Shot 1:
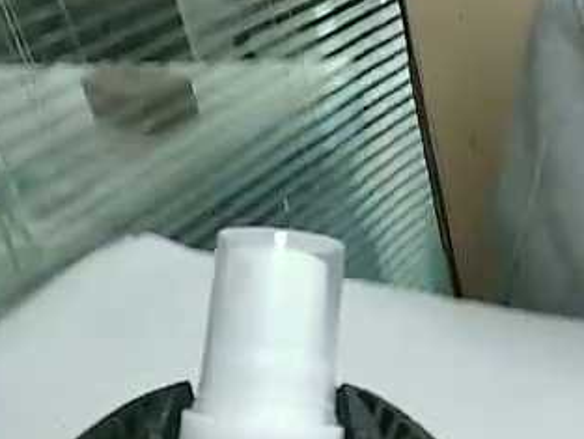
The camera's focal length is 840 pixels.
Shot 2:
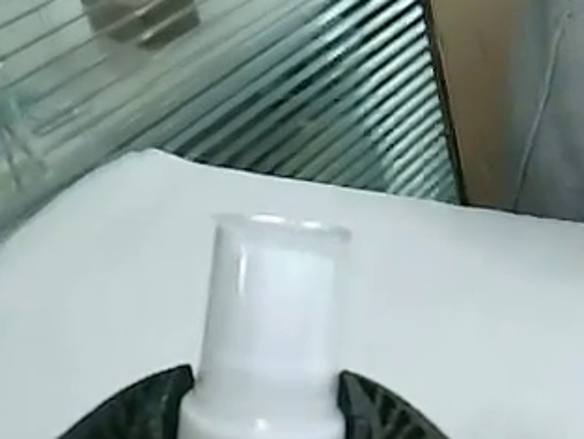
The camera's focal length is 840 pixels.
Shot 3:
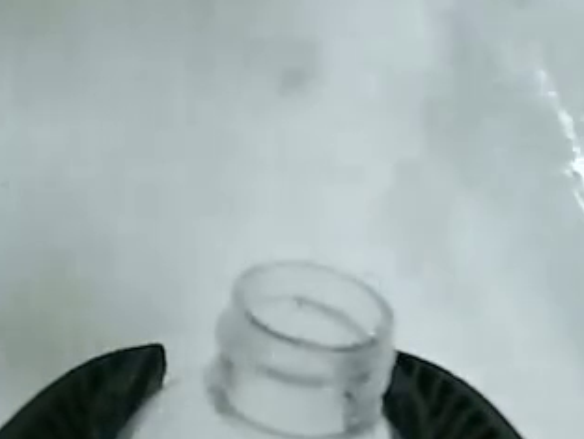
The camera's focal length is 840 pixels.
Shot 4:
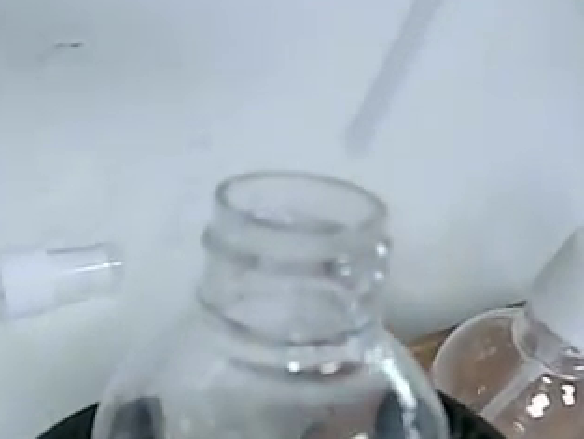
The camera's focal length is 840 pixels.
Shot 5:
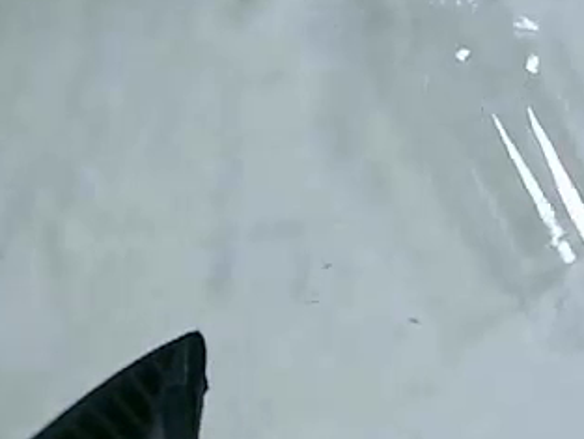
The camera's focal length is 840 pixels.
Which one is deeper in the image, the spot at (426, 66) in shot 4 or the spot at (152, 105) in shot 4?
spot at (426, 66) in shot 4
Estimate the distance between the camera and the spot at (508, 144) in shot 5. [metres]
0.249
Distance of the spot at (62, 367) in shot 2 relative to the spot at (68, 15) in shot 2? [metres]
0.427
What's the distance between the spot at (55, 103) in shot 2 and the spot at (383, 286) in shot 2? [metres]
0.460
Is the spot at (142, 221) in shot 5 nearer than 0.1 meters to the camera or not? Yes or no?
no
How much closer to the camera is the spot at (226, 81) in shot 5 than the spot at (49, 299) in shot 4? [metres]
0.066
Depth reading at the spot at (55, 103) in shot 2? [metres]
0.841
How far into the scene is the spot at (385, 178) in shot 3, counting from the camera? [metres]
0.175
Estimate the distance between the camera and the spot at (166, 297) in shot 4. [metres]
0.309
